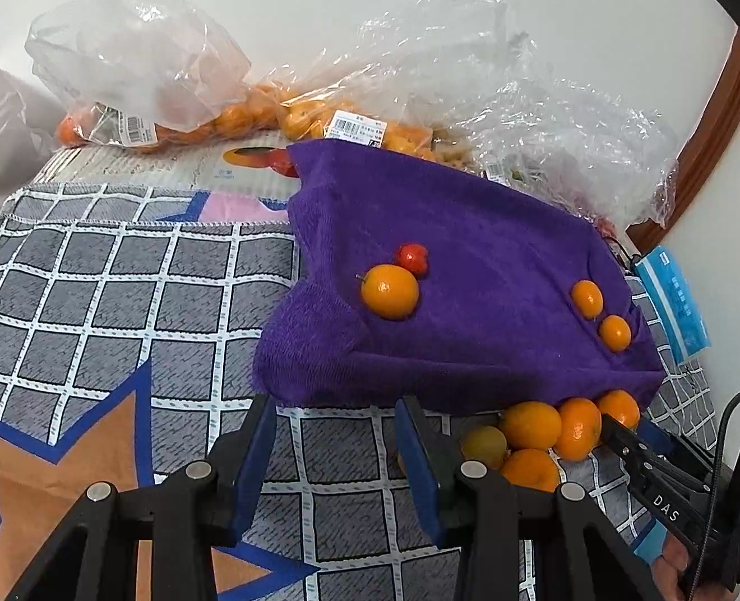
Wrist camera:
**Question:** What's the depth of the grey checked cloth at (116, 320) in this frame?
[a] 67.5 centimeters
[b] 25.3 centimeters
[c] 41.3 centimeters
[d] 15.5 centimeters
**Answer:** d

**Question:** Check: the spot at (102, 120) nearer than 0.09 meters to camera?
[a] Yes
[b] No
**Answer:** b

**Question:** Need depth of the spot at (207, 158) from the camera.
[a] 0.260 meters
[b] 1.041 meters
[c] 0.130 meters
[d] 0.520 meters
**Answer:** a

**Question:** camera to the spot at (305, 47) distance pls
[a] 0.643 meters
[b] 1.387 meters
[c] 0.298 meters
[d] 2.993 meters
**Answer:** c

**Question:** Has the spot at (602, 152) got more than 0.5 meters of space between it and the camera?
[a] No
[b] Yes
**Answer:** a

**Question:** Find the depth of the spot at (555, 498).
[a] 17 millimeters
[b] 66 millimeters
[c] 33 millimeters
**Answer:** b

